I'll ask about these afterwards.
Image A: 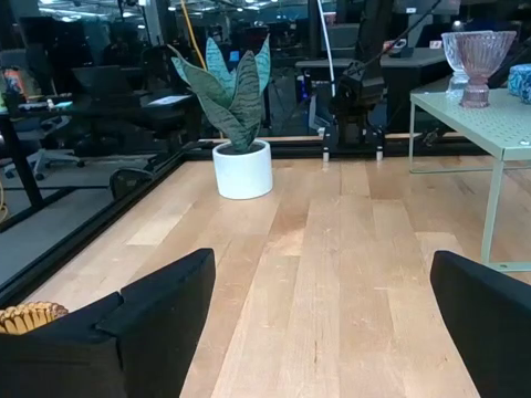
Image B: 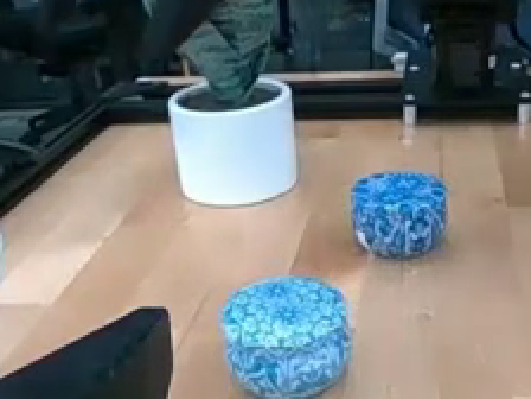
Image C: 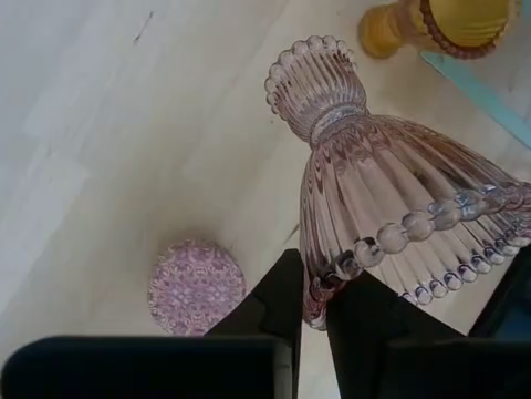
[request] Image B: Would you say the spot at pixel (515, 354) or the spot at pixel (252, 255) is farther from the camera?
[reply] Seen from the camera, of the spot at pixel (515, 354) and the spot at pixel (252, 255) the further one is the spot at pixel (252, 255).
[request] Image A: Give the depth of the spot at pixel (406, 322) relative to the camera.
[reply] The image puts the spot at pixel (406, 322) at a depth of 31.3 cm.
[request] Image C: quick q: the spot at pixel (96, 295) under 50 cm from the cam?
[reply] yes
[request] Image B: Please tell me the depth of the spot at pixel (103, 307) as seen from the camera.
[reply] The distance from the camera to the spot at pixel (103, 307) is 47.3 cm.
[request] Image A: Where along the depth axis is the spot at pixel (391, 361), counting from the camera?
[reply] The z-distance from the camera to the spot at pixel (391, 361) is 27.7 cm.
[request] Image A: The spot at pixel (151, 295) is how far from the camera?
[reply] The spot at pixel (151, 295) is at a depth of 7.4 cm.
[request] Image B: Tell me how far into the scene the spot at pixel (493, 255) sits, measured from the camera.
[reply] The range from the camera to the spot at pixel (493, 255) is 48.3 cm.
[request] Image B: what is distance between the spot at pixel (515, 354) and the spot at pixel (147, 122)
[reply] Between the spot at pixel (515, 354) and the spot at pixel (147, 122), the distance is 51.5 cm.
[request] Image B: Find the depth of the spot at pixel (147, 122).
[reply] The camera's distance to the spot at pixel (147, 122) comes out to 80.8 cm.
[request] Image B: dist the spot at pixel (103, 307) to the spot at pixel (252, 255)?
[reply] The Euclidean distance from the spot at pixel (103, 307) to the spot at pixel (252, 255) measures 10.3 cm.
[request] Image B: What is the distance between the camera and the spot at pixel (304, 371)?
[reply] The spot at pixel (304, 371) sits 36.0 cm from the camera.
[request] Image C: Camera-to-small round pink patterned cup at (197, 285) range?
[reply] The small round pink patterned cup at (197, 285) appears at a camera distance of 22.4 cm.
